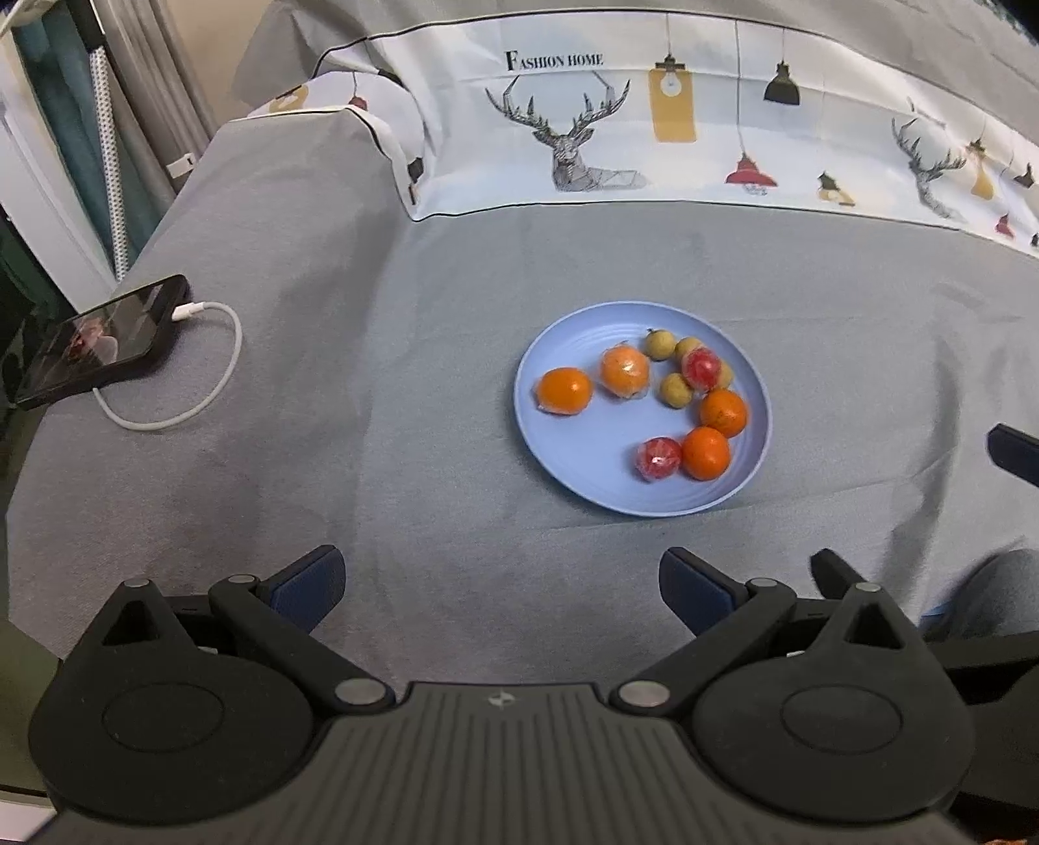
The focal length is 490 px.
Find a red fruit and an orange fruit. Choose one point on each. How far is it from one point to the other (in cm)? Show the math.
Red fruit: at (658, 455), depth: about 31.9 cm
Orange fruit: at (705, 447), depth: about 31.8 cm
Gap across the image: about 3.6 cm
Depth gap = 31.9 - 31.8 = 0.1 cm
Total distance = sqrt(gap across the image^2 + depth gap^2) = sqrt(3.6^2 + 0.1^2) = 3.6 cm
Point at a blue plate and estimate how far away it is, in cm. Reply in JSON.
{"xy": [589, 450], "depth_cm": 35.2}
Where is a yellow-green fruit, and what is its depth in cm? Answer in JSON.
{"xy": [676, 394], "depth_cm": 35.5}
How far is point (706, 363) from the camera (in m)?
0.334
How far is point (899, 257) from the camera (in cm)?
44.4
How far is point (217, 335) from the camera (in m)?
0.244
